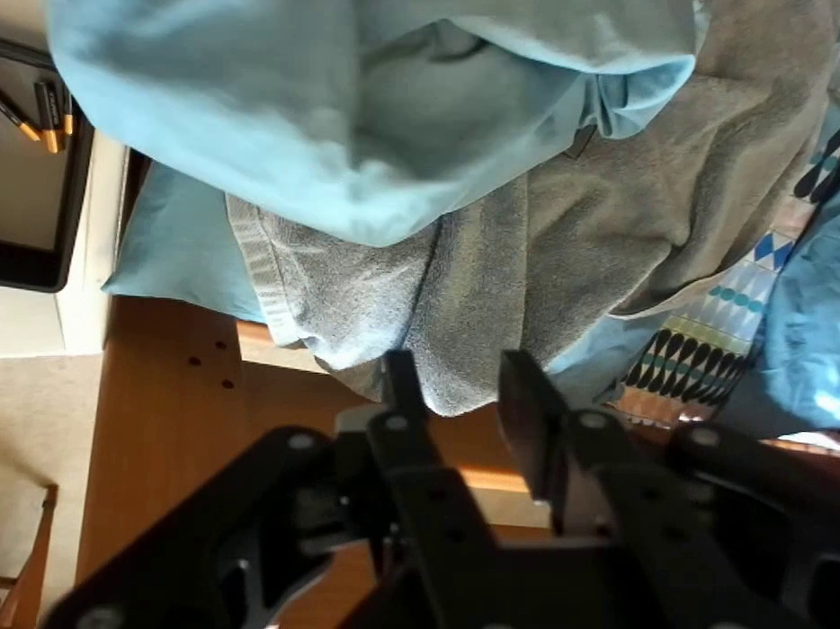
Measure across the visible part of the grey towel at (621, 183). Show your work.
Physical span ~ 59.9 cm
Opposite edges: (274, 337), (825, 93)
Span in pixels = sqrt((825 - 274)**2 + (337 - 93)**2) = 603 px
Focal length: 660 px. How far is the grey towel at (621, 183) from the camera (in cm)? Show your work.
Distance = focal length * physical span / span in pixels = 660 * 59.9 / 603 = 65.6 cm
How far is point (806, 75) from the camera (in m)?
0.644
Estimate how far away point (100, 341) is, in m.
0.638
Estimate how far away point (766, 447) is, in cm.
11.9
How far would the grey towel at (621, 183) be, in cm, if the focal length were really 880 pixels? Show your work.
Distance = focal length * physical span / span in pixels = 880 * 59.9 / 603 = 87.4 cm
